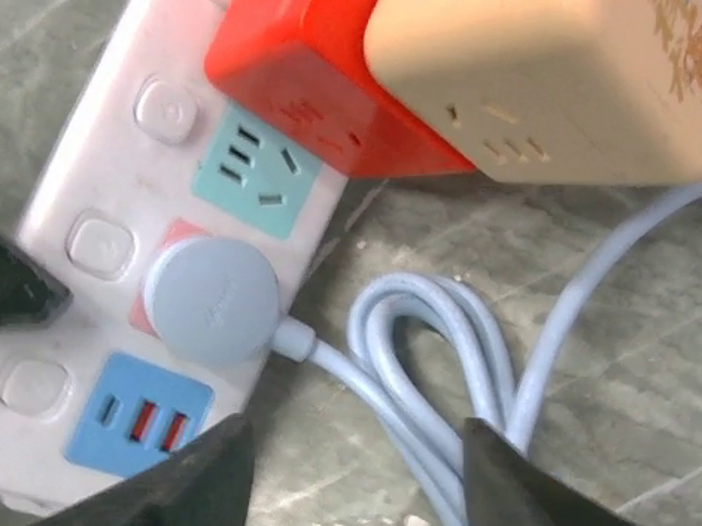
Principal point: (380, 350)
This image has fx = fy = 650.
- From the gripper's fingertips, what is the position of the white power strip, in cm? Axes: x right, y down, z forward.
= -8.0, -0.4, 2.8
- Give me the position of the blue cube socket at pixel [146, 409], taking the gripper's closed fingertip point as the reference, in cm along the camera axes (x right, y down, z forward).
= -6.3, -0.1, 4.1
